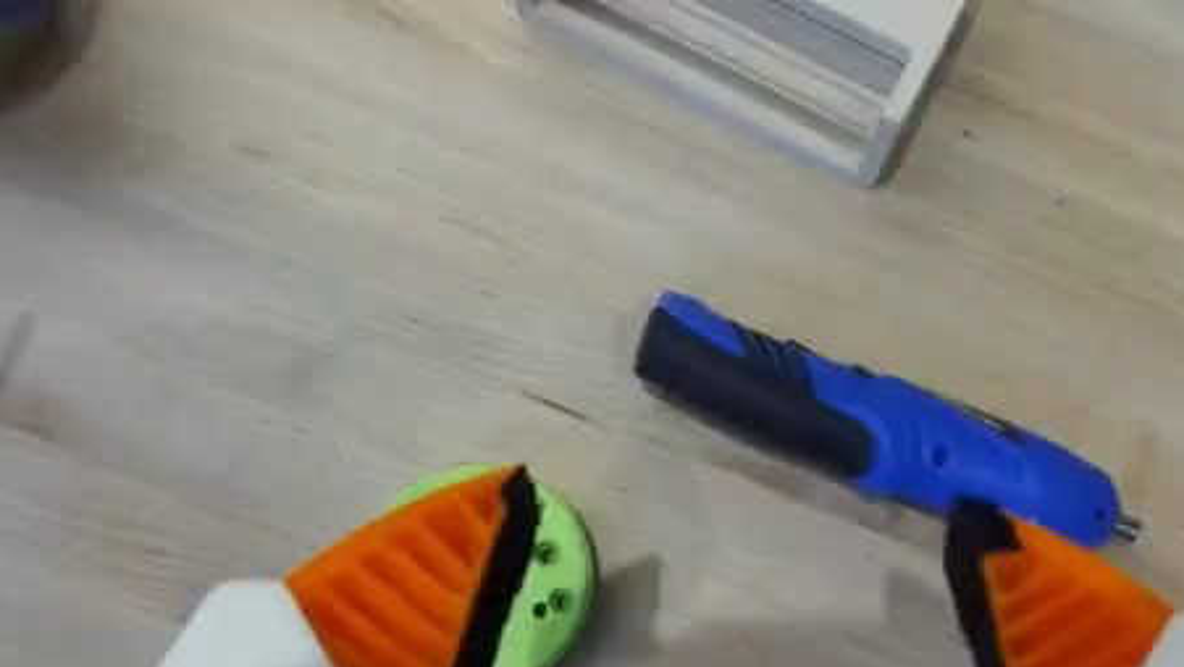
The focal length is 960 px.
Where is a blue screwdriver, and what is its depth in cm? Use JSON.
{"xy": [883, 434], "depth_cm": 36.1}
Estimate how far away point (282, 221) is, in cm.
41.1
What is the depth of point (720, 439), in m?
0.405
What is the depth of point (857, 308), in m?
0.423
